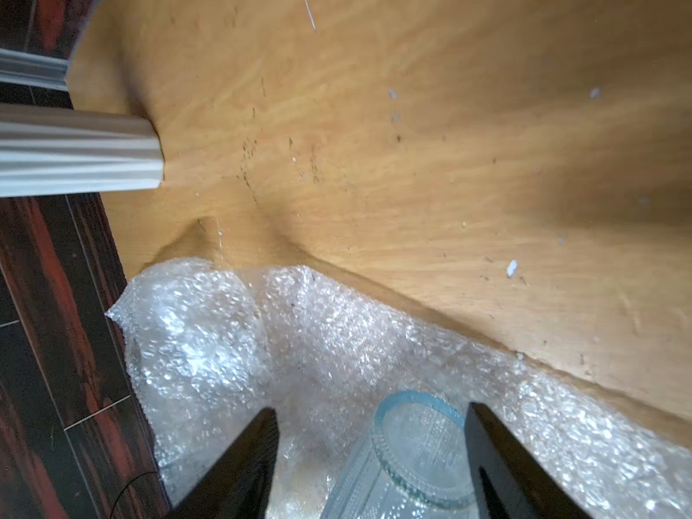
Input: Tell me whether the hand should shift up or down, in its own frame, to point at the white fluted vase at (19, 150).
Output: Up.
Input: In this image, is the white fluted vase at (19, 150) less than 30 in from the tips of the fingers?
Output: Yep.
